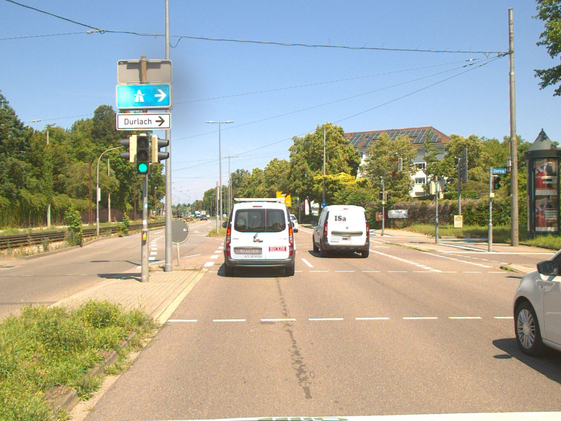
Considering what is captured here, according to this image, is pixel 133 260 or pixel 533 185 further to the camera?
pixel 533 185

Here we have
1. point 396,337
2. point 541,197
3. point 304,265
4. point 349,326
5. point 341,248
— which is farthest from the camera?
point 541,197

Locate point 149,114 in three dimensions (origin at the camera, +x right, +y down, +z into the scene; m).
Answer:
(-2.88, -2.01, 12.43)

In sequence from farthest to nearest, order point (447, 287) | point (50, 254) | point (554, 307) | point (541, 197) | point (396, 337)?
point (541, 197) > point (50, 254) > point (447, 287) > point (396, 337) > point (554, 307)

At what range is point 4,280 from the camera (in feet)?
44.4

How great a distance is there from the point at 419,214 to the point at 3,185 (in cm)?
3818

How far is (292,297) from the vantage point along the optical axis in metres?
10.4

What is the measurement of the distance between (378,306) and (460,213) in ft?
115

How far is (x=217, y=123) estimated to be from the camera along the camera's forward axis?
46621 millimetres

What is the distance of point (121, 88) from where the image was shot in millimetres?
12398

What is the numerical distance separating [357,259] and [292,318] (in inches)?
432

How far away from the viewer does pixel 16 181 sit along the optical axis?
2181 inches

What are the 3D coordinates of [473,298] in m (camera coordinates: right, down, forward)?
(3.50, 1.51, 10.31)

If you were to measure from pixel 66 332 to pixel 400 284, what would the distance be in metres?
8.22

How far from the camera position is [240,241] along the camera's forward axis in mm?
13176

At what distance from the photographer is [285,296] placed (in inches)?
410

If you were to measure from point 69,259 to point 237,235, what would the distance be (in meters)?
9.27

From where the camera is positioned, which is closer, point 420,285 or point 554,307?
point 554,307

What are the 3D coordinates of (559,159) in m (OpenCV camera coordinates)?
(13.79, -2.39, 28.13)

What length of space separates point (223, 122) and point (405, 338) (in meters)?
41.1

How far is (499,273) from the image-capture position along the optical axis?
48.1ft

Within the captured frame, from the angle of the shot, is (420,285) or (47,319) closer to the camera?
(47,319)

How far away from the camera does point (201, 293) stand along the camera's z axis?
10808mm
